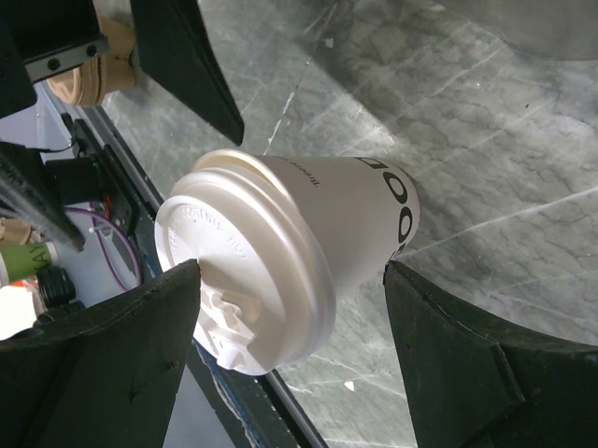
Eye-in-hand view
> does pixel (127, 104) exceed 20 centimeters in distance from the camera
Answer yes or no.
yes
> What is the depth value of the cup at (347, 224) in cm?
14.6
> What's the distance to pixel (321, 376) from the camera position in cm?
30.0
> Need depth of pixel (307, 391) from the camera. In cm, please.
31.7
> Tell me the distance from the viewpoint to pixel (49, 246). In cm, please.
82.1
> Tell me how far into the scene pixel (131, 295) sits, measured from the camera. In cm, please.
10.3
